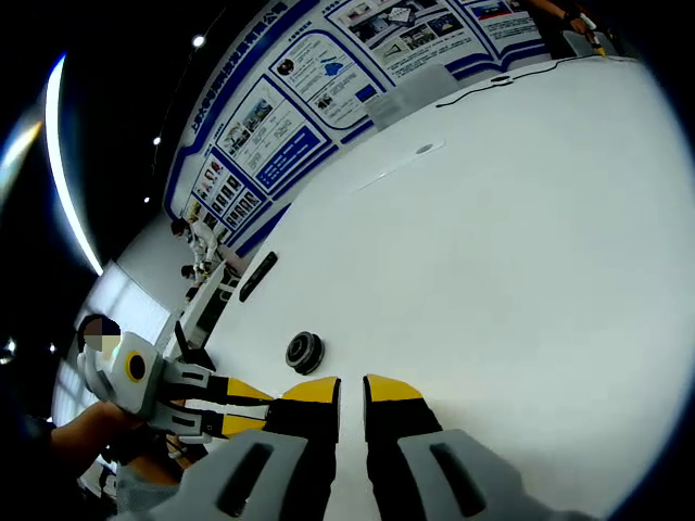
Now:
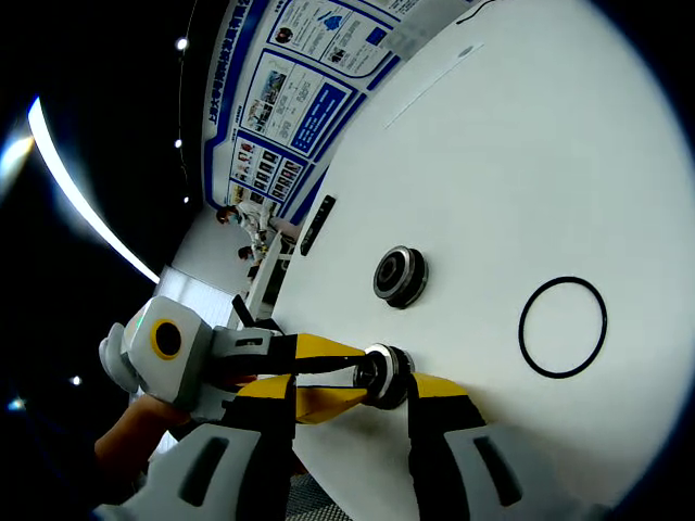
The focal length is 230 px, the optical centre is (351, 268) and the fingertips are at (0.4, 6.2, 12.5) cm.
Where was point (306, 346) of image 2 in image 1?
[235, 388]
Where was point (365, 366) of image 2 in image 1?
[273, 407]
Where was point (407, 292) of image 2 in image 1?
[306, 366]
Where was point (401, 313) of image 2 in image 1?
[302, 376]
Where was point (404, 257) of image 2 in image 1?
[307, 341]
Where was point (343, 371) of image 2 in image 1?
[258, 408]
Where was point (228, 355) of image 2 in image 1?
[176, 382]
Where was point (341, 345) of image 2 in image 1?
[258, 391]
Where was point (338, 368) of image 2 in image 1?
[255, 405]
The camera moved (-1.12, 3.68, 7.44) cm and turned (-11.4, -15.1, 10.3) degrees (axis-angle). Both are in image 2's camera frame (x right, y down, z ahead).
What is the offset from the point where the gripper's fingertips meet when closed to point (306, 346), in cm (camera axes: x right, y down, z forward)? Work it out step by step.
Same point in image 1: (235, 388)
Lens distortion: too large to triangulate
Depth by eye ≈ 14.4 cm
Right of the camera ≈ -3.0 cm
Down from the camera ≈ 5.2 cm
Offset = (right, down, depth) - fingertips = (-3.0, 5.2, 14.4) - (0.4, 6.2, 12.5) = (-3.4, -1.0, 1.9) cm
Between the fingers? no
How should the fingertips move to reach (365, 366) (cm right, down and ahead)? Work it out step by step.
Same point in image 1: (273, 407)
Lens distortion: too large to triangulate
Depth by eye ≈ 13.9 cm
Right of the camera ≈ 0.9 cm
Down from the camera ≈ 6.3 cm
Offset = (right, down, depth) - fingertips = (0.9, 6.3, 13.9) - (0.4, 6.2, 12.5) = (0.5, 0.1, 1.4) cm
Between the fingers? maybe
